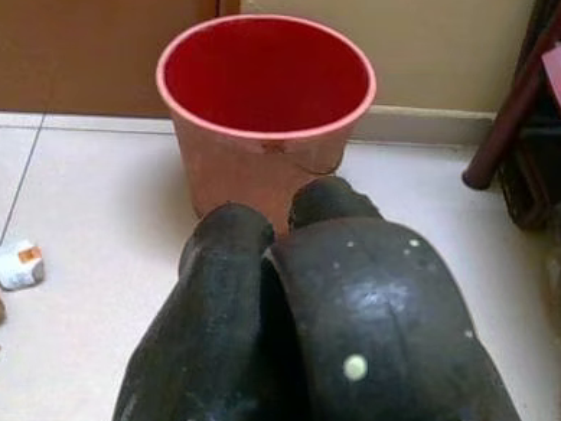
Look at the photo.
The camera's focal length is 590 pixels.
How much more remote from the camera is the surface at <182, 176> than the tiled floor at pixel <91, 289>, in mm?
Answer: Depth difference is 150 mm.
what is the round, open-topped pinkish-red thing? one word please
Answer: bucket
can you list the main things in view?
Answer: bucket, black gripper fingers, small white object, tiled floor, wall
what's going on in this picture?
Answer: a black gripper is pointing at an open, empty-looking reddish container that stands on a pale floor by the wall.
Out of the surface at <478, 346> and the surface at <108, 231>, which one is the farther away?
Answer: My answer is the surface at <108, 231>.
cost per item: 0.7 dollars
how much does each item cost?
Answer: each item costs 0.7 dollars.
